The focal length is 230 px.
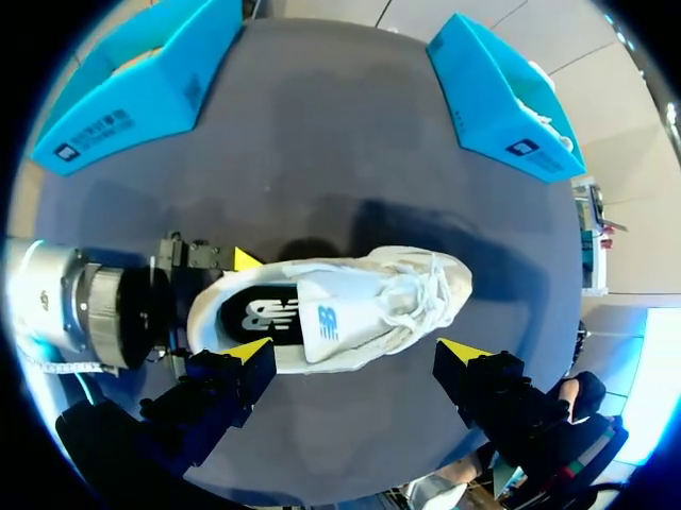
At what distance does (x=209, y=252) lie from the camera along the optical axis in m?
0.164

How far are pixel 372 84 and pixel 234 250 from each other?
31.8 cm

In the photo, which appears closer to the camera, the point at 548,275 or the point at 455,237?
the point at 455,237

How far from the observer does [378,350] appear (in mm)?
160

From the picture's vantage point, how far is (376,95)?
27.5cm

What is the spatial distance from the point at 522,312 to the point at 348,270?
1.350ft

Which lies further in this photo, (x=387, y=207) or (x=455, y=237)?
(x=455, y=237)

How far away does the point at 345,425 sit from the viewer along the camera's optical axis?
0.808 ft

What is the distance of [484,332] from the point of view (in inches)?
12.48

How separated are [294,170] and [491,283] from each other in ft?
1.110

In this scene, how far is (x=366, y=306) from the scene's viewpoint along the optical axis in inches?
6.44

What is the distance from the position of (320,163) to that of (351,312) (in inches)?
7.27

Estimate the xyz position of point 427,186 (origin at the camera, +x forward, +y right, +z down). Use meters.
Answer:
(0.290, 0.100, -0.105)

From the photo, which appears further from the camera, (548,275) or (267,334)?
(548,275)

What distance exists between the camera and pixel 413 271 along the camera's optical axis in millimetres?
176

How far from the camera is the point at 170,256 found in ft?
0.443

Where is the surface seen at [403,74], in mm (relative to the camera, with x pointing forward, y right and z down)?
(293, 87, -336)
